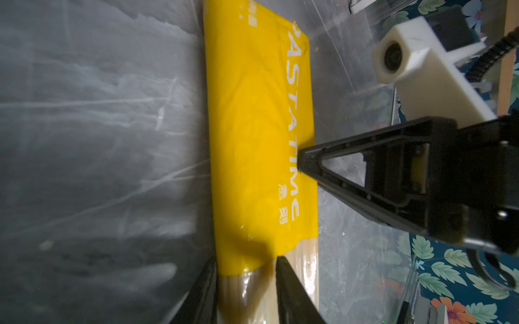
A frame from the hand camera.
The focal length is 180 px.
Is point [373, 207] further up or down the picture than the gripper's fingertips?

Point [373, 207] is further up in the picture.

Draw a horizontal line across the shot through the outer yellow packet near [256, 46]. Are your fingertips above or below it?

The fingertips appear below the outer yellow packet near [256, 46] in the shot.

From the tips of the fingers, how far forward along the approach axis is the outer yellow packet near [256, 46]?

About 2.2 in along the axis.

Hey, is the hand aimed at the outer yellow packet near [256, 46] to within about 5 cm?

nope

